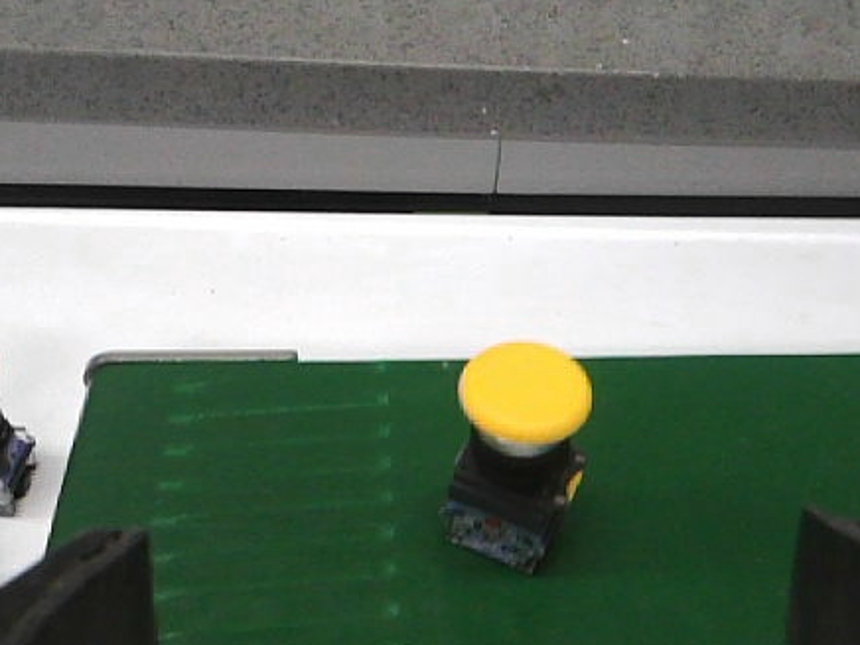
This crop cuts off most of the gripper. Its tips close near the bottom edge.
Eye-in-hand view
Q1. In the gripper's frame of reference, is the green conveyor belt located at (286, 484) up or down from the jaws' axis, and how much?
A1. down: 3.4 inches

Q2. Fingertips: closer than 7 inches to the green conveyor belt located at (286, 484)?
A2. no

